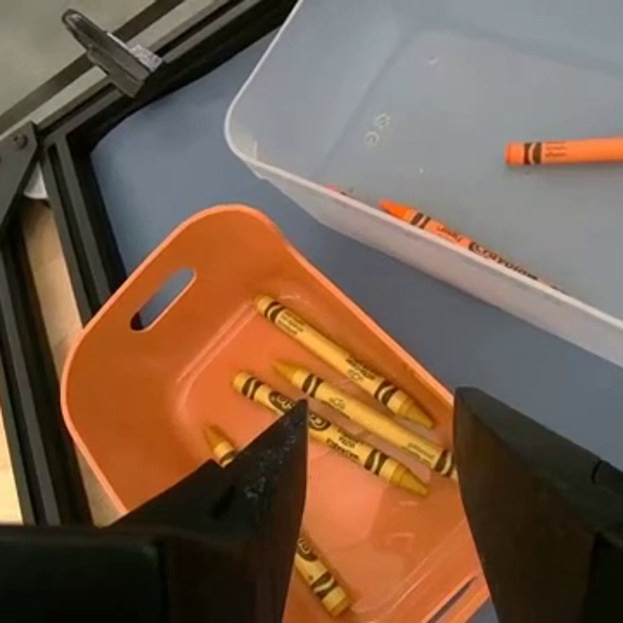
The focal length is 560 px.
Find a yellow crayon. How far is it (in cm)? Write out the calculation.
Pixel: (272, 310)
Opposite edges: (256, 297), (431, 427)
Size in the image = √((431 − 256)² + (427 − 297)²) = 218 px
True size ≈ 9.4 cm
Distance from the camera = focal length × true size / size in the image = 560 × 9.4 / 218 = 24.1 cm
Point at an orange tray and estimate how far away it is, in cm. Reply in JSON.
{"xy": [149, 374], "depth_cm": 24.0}
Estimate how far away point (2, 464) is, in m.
0.284
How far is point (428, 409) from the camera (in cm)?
21.2
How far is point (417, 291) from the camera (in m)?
0.236
